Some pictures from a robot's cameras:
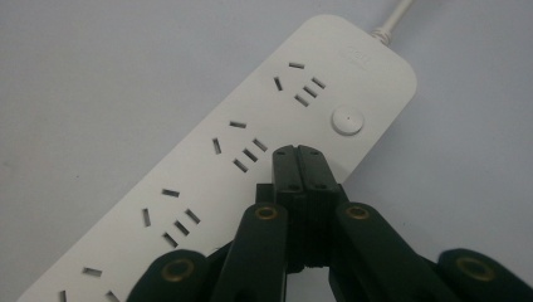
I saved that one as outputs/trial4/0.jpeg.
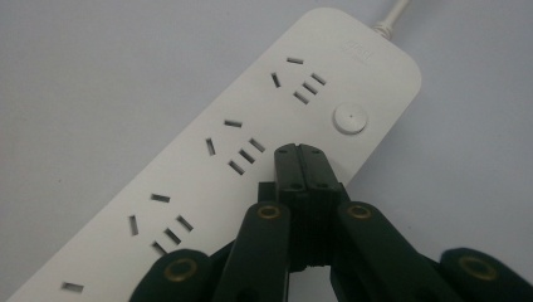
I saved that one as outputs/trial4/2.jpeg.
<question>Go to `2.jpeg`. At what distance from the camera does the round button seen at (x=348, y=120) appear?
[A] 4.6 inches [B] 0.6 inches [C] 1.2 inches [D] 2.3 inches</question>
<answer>A</answer>
